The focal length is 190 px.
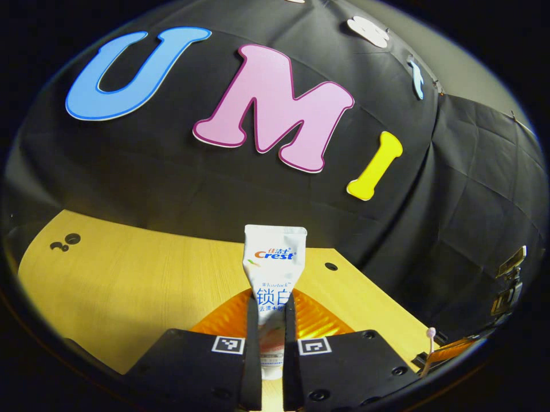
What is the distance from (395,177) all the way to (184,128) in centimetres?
75.8

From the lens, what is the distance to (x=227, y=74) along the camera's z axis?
0.284 m

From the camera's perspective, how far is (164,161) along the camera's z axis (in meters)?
0.352

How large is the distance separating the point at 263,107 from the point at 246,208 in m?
0.306

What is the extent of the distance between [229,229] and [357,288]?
48.3 centimetres

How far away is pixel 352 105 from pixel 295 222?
45.4 centimetres

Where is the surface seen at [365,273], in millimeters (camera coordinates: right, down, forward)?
(479, 404, 825)

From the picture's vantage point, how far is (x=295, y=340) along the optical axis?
0.225 feet

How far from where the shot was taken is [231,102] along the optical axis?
32.8cm

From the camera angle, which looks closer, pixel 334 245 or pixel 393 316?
pixel 393 316

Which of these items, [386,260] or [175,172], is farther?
[386,260]

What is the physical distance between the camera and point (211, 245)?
1.704 feet

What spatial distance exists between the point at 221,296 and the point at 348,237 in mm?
585

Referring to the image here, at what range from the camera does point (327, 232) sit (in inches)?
26.36

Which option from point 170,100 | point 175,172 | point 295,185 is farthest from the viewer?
point 295,185

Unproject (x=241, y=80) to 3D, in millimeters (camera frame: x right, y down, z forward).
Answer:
(-70, -308, 302)

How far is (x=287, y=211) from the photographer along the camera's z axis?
555 mm

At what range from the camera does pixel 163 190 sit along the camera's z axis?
395mm

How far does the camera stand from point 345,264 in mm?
665

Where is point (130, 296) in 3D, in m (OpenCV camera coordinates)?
(-0.280, 0.196, 0.228)

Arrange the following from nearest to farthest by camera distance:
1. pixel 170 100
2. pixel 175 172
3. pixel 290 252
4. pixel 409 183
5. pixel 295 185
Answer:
pixel 290 252 < pixel 170 100 < pixel 175 172 < pixel 295 185 < pixel 409 183

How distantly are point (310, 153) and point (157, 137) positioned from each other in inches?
14.86

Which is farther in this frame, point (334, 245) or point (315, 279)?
point (334, 245)
